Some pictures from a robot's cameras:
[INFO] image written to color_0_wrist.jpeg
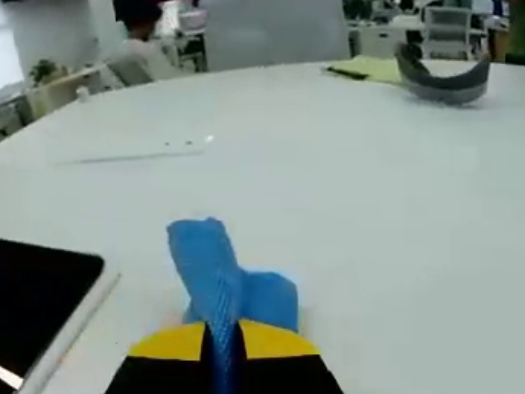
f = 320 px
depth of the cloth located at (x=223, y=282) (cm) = 11.9
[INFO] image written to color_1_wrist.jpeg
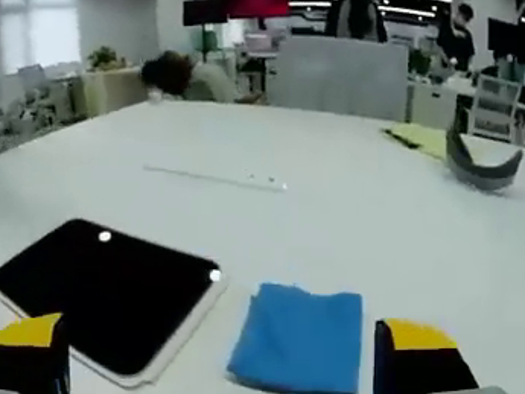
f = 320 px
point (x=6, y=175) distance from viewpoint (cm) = 49.6
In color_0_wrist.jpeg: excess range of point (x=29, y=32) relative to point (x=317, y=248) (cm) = 331.9
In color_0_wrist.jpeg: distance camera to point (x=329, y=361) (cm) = 14.5
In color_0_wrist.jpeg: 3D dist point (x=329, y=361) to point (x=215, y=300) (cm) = 7.6
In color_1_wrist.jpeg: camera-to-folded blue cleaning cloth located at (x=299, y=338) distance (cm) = 23.0
